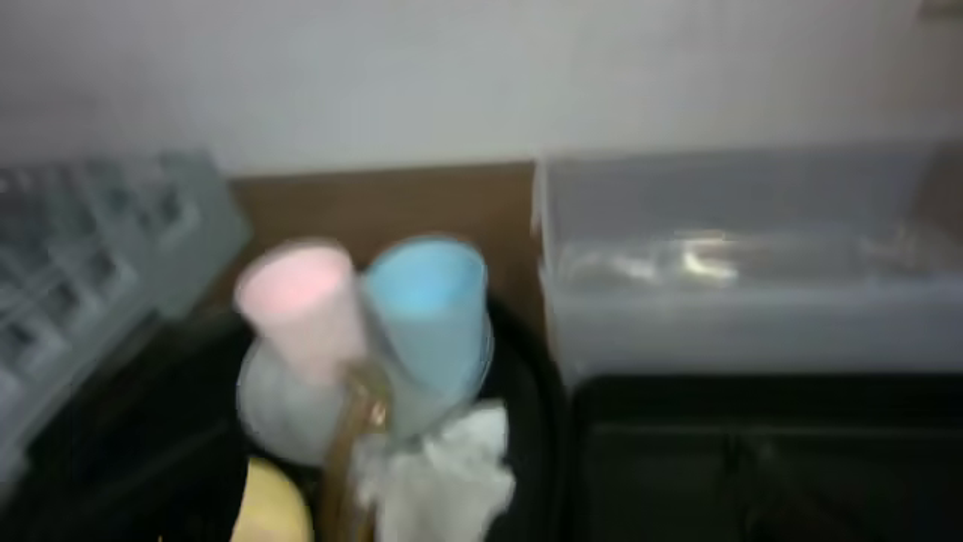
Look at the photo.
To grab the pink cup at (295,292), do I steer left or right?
left

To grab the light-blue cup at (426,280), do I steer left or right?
left

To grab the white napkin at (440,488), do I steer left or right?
left

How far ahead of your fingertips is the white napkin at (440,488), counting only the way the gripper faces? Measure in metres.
roughly 0.113 metres

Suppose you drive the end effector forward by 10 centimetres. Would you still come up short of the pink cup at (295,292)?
yes

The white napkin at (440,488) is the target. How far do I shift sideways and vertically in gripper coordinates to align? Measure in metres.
left by 0.020 metres and down by 0.140 metres

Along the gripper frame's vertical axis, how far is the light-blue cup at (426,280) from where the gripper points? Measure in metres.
down by 0.084 metres

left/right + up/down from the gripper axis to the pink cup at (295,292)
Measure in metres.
left by 0.135 metres and down by 0.093 metres

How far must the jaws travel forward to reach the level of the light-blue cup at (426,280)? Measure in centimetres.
roughly 24.8 centimetres

